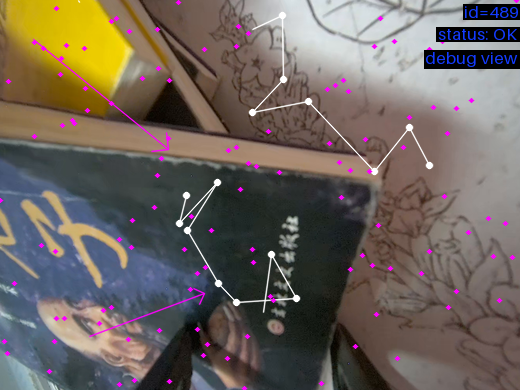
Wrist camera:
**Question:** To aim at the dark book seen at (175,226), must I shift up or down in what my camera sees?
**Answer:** up

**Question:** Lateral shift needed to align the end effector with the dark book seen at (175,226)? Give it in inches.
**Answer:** left: 0.8

